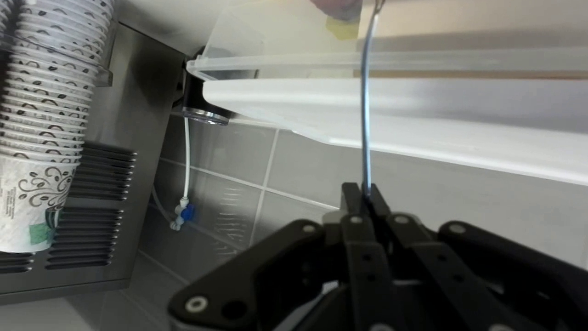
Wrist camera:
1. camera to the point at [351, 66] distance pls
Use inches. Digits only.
7
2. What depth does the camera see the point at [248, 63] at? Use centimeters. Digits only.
20
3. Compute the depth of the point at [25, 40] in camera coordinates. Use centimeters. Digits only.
37
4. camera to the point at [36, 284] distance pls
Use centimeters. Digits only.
51
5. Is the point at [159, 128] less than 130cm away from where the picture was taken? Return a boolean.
True
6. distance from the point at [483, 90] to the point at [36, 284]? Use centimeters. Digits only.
63
